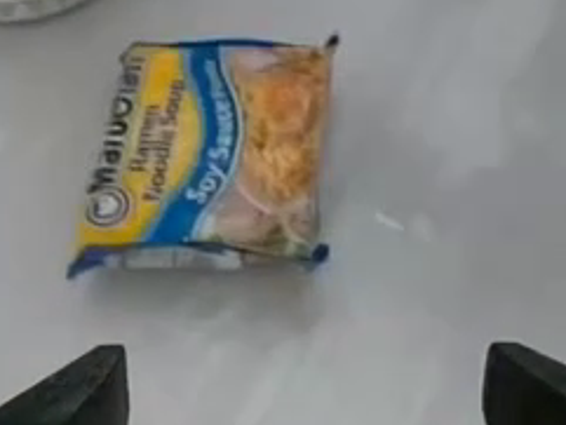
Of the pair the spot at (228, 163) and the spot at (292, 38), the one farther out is the spot at (292, 38).
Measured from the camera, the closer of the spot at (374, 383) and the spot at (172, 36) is the spot at (374, 383).
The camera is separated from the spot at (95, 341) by 320 mm.
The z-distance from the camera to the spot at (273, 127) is 338 mm.
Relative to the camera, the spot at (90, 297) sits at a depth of 332 mm.
